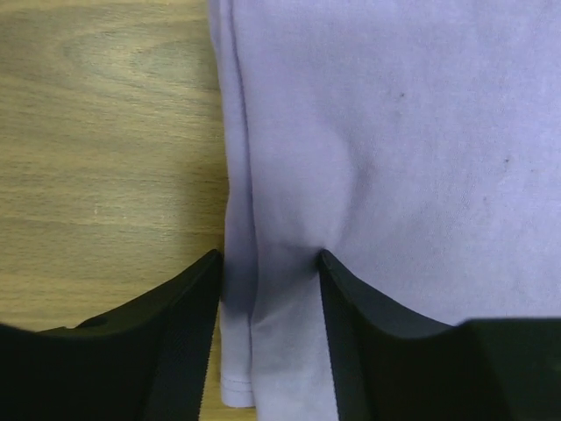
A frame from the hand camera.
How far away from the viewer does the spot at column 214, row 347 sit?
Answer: Around 6.5 in
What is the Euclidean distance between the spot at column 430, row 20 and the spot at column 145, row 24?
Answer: Around 3.9 in
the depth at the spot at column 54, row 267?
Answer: Around 5.8 in
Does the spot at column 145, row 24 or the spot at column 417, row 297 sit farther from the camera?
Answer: The spot at column 417, row 297
